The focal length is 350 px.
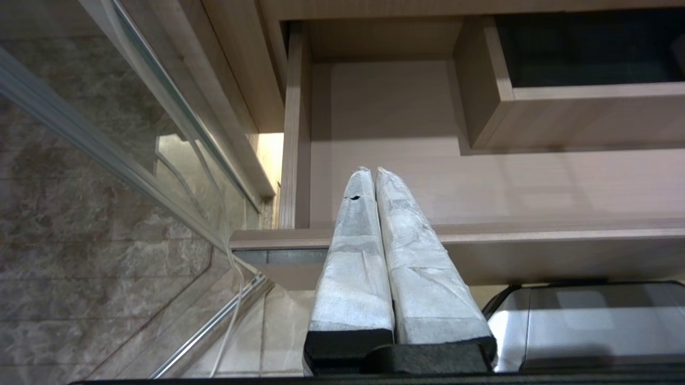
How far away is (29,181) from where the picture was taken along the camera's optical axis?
31.41 inches

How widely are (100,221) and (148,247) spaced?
134 millimetres

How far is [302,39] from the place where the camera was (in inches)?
18.43

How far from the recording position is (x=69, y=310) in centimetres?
67.2

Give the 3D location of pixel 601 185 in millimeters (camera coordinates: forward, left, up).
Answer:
(509, -389, 28)

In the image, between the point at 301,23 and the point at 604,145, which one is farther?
the point at 604,145

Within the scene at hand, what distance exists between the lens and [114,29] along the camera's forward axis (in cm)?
25.8

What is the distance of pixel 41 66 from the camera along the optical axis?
21.7 centimetres

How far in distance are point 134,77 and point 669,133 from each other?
0.70 meters

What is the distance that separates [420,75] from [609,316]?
45.3 cm

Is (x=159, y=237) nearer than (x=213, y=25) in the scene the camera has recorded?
No

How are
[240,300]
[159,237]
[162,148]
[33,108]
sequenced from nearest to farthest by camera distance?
1. [33,108]
2. [162,148]
3. [240,300]
4. [159,237]

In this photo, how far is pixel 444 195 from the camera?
502 millimetres

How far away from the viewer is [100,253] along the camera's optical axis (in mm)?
717

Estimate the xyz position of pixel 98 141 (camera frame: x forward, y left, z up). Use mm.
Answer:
(262, 183, 47)

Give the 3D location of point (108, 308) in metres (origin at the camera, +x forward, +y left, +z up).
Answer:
(0.668, 0.446, -0.201)

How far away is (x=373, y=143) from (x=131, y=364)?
581 mm

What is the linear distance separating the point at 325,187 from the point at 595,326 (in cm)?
40.5

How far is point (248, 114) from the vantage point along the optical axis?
0.56 metres

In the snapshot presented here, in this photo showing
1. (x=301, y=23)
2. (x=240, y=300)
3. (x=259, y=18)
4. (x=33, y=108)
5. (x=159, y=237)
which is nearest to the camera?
(x=33, y=108)

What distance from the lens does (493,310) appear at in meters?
0.47

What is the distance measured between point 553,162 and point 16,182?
1.11 meters

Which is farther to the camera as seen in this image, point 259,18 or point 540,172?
point 540,172
